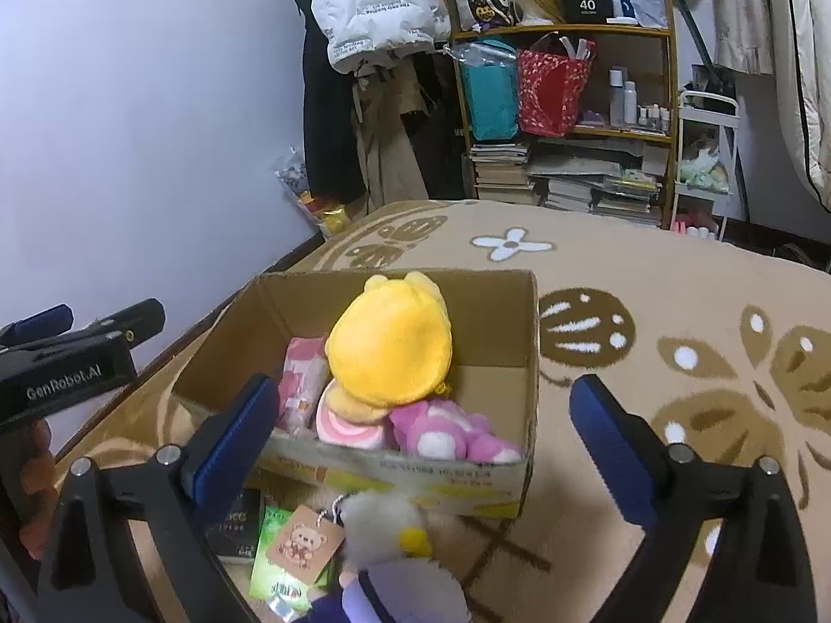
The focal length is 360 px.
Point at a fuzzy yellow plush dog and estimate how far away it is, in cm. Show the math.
Pixel: (388, 350)
Edges: (386, 277), (390, 408)
Size in the image = √((390 − 386)² + (408 − 277)²) = 131 px
Real size ≈ 8.5 cm
Distance = focal length × real size ÷ size in the image = 360 × 8.5 ÷ 131 = 23.4 cm
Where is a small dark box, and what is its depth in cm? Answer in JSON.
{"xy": [587, 2], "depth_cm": 71.7}
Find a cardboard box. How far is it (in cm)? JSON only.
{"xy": [492, 307], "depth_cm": 26.8}
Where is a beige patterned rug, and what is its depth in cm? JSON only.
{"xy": [682, 347], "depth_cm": 28.0}
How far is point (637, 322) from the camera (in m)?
0.32
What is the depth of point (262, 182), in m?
1.16
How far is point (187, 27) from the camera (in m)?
0.76
